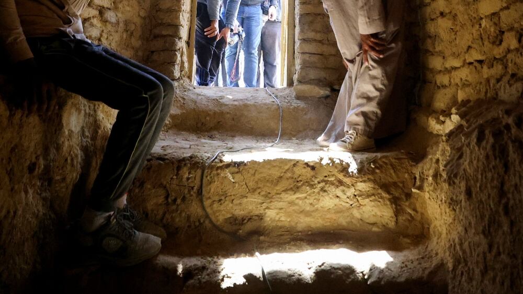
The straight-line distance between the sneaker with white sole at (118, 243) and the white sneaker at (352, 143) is 3.5 feet.
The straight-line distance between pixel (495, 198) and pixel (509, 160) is 0.4 feet.
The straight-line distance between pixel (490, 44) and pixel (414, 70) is 1.8 feet.
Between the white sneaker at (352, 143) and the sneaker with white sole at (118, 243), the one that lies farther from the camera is the white sneaker.
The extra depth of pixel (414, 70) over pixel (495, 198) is 2.6 feet.
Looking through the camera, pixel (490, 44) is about 5.4 feet away.
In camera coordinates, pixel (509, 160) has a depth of 4.5 feet.
